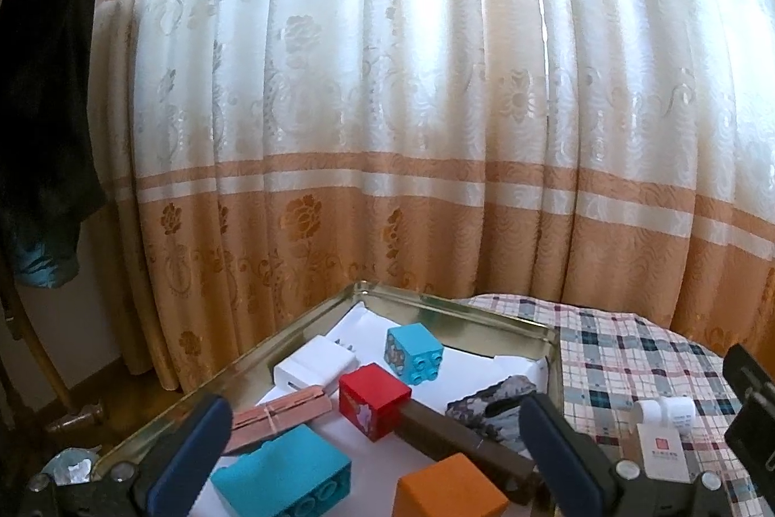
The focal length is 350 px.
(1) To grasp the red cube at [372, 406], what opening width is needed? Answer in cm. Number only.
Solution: 4.6
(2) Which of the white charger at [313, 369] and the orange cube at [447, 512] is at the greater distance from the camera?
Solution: white charger
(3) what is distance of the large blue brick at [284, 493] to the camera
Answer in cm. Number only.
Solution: 13.9
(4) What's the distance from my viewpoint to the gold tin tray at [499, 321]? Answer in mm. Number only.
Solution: 296
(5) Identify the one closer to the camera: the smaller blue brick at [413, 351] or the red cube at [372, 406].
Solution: red cube
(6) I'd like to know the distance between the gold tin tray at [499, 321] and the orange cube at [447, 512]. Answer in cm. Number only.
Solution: 20.0
